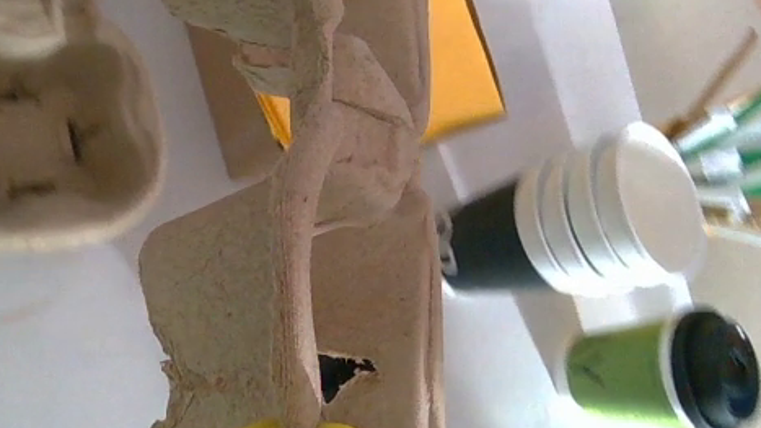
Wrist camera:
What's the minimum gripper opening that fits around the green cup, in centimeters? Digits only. 7.2
